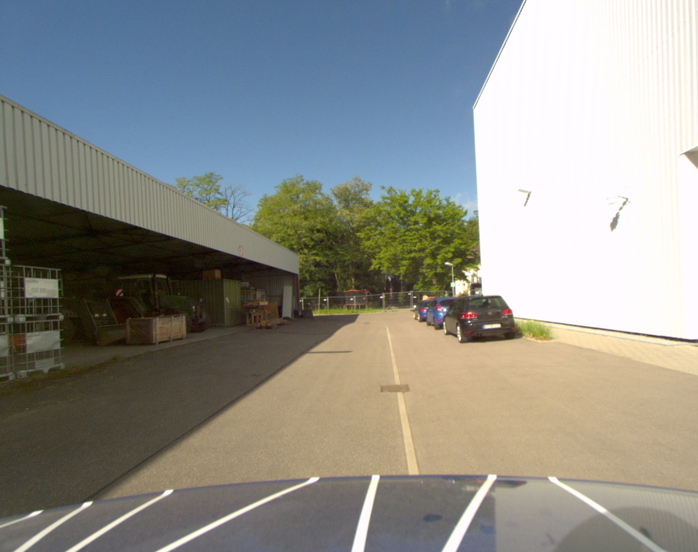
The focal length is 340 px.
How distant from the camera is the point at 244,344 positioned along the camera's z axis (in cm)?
1348

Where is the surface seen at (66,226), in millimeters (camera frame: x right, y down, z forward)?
(-11738, -1974, 15732)

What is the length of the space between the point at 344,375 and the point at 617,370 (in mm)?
5524

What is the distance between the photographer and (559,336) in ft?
36.5

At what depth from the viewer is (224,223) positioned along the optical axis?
55.7ft

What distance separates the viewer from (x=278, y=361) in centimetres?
939

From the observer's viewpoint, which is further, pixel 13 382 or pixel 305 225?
pixel 305 225

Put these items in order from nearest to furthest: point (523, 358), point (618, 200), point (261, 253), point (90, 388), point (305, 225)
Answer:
point (90, 388) < point (523, 358) < point (618, 200) < point (261, 253) < point (305, 225)

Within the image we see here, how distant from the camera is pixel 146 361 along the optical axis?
33.6 feet

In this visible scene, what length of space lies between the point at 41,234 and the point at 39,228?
1.21m

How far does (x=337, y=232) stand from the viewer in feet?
192

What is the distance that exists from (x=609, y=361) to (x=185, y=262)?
91.9ft

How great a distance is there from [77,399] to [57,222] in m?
11.9

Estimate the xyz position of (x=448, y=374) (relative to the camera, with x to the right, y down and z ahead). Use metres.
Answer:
(2.20, 2.15, 7.23)

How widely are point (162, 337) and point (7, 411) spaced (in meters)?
7.46

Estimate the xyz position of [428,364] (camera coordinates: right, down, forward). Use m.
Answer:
(2.03, 2.24, 8.36)

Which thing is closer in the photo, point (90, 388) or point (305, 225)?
point (90, 388)

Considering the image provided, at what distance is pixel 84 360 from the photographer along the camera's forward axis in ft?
34.6

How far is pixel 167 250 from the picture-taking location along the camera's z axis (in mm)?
22317

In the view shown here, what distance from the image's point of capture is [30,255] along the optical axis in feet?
65.6

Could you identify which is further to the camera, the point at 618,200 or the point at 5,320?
the point at 618,200

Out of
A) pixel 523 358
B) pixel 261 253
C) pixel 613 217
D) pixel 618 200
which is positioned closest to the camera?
pixel 523 358

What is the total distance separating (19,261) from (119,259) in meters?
4.51
